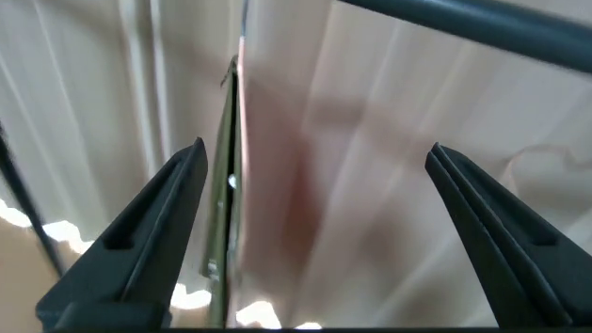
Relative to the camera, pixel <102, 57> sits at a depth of 457 mm.
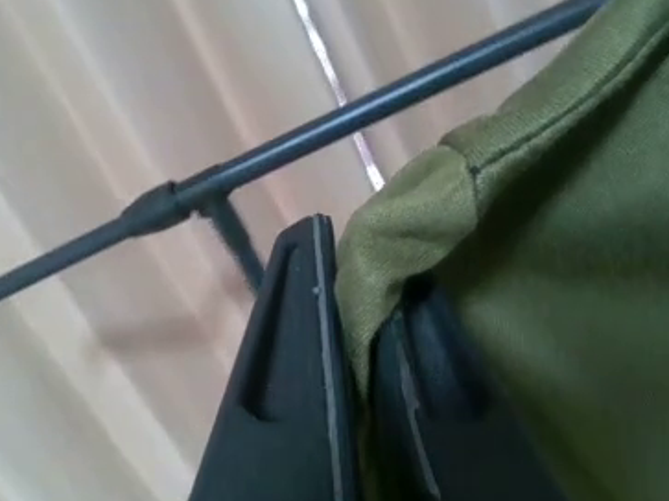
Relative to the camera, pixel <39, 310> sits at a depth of 649 mm.
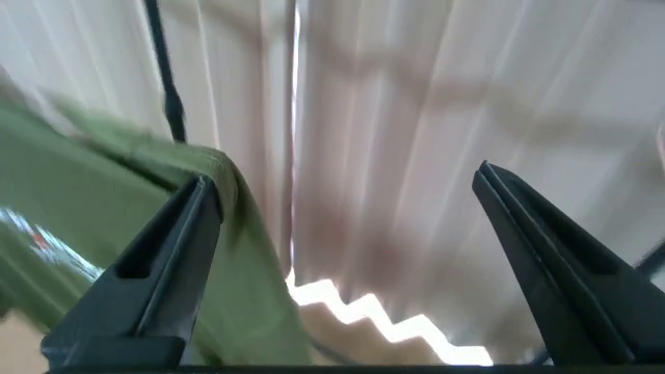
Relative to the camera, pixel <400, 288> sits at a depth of 987 mm.
